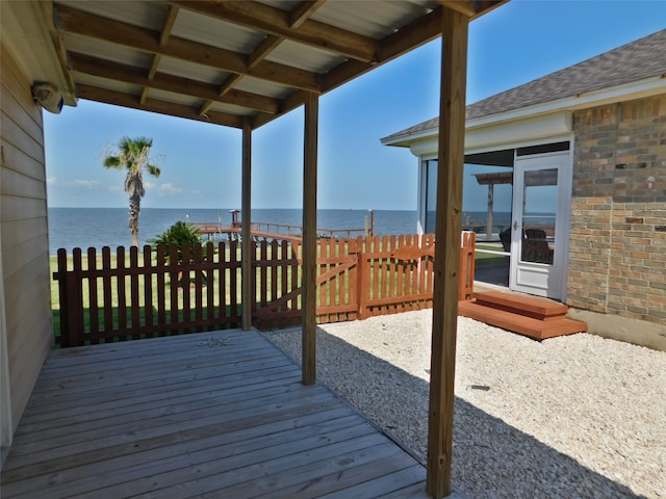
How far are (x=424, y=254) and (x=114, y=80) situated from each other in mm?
4720

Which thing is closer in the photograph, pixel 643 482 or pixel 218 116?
pixel 643 482

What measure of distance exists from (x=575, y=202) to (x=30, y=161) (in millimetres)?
6000

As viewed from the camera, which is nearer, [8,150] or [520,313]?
[8,150]

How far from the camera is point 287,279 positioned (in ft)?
17.5

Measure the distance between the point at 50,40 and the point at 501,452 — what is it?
372cm

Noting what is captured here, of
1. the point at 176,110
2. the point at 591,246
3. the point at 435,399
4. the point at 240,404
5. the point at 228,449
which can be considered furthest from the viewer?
the point at 591,246

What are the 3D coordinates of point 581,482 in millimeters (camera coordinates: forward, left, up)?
(2180, -1368, -1287)

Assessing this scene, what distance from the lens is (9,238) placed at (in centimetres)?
252

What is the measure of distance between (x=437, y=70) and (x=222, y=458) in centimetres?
245

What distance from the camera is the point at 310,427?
8.32ft

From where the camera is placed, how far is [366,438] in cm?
242

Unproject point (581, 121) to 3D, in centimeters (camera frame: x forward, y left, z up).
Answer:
(512, -322, 167)

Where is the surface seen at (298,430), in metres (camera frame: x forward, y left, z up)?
(2.49, 0.22, -1.14)

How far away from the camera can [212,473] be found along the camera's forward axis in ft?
6.76

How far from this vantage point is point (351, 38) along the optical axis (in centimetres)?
233

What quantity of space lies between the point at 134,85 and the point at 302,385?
2895mm

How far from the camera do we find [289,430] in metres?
2.49

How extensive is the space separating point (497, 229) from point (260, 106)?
500cm

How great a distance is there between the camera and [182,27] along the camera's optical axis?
235cm

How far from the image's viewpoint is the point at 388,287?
6043mm

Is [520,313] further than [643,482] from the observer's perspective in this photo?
Yes

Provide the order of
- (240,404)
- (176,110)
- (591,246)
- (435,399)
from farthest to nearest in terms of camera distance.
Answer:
(591,246), (176,110), (240,404), (435,399)
